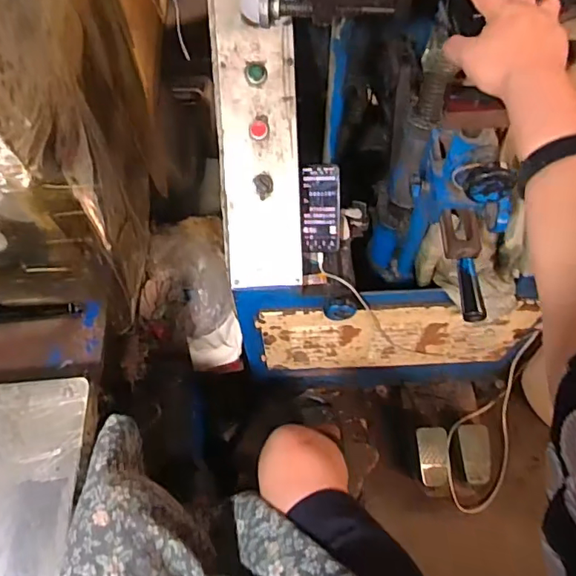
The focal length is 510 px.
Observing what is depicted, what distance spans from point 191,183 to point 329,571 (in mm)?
1131

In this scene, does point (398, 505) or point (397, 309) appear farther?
point (398, 505)

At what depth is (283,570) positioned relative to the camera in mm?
581

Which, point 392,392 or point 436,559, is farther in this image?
point 392,392

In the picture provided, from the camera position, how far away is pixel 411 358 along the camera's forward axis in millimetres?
1205

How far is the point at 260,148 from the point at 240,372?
2.045 ft

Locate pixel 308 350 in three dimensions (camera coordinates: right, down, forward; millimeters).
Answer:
(45, 138, 1130)

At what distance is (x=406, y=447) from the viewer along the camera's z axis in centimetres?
140.1

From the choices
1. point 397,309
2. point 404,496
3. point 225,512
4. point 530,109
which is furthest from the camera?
point 404,496

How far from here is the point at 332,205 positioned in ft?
3.08

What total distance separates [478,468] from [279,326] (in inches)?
26.45

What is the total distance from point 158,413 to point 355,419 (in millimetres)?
596

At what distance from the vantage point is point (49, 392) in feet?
2.26

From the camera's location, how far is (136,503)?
58.3 cm

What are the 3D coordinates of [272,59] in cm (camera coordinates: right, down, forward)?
(-2.5, -37.3, 83.8)

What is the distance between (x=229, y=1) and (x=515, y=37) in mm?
518

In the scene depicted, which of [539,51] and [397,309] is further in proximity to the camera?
[397,309]

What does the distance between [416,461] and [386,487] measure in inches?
4.06

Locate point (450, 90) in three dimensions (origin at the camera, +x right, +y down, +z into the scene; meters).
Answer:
(0.175, -0.212, 0.551)

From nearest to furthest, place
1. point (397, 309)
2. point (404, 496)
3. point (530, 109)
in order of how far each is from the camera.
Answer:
point (530, 109), point (397, 309), point (404, 496)

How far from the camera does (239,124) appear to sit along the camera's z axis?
856 mm

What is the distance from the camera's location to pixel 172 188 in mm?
1415

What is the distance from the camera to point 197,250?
1.26m
